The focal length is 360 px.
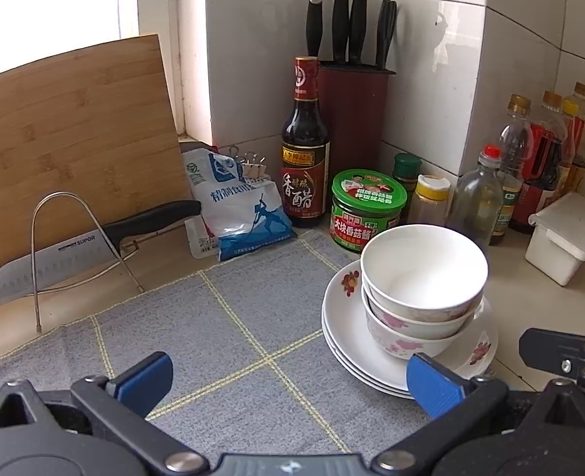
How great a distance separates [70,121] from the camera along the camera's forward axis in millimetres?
349

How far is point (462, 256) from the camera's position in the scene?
0.306m

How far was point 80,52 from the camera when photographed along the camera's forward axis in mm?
337

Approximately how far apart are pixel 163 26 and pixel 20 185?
12.73 inches

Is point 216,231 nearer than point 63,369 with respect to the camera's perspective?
No

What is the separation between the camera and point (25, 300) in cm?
39.5

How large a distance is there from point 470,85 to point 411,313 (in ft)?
1.114

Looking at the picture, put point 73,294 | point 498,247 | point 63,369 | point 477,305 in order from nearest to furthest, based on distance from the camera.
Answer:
point 477,305, point 63,369, point 73,294, point 498,247

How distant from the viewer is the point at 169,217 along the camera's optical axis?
0.429 m

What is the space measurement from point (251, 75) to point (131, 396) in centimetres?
49.5

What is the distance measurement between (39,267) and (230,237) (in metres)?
0.248

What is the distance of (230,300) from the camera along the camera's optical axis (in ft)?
1.353

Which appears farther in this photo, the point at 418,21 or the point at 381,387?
the point at 418,21

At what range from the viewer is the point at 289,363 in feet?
1.120

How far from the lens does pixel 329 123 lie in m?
0.502

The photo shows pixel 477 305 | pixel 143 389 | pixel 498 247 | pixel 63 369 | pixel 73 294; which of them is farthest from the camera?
pixel 498 247

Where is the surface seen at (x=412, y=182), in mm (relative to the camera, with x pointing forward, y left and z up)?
(513, -177, 84)

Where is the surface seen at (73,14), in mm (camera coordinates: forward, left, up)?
(432, 358, 383)

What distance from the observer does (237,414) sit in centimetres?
29.2

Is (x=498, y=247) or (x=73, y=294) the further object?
(x=498, y=247)

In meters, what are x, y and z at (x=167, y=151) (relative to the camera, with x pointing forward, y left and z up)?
(0.433, 0.158, 0.112)

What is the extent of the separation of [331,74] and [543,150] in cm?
37.5
